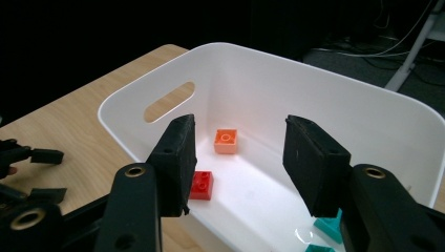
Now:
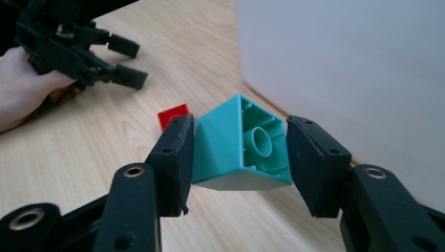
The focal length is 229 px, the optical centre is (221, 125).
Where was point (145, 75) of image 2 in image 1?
[64, 190]
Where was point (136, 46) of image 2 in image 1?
[61, 155]
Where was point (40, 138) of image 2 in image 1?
out of view
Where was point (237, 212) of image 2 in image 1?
out of view
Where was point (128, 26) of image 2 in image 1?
[59, 124]
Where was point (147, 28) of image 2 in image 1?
[76, 126]
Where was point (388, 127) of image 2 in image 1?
out of view
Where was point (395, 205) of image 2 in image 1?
on the gripper
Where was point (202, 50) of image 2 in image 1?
[123, 152]
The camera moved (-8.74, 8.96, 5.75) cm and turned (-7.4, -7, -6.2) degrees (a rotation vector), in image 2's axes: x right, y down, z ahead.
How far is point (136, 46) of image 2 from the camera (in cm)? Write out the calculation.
Same point in image 1: (61, 155)
Lens distortion: small
With the camera's turn undone = (61, 155) rotated by (7.4, 7, 6.2) degrees = (99, 110)
Shift in y = 110 - 46 = 64 px
Pixels from centre = 110 - 125 = -15 px
Depth = (focal length · move down - pixels from centre · move ahead) / shift = (229 · 8.96 - (-15) · 5.75) / 64 = (2051.84 - (-86.25)) / 64 = 2138.09 / 64 = 33.4 cm
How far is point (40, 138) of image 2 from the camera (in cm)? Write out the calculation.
Same point in image 1: out of view, so can't triangulate
Estimated depth ≈ 26.5 cm
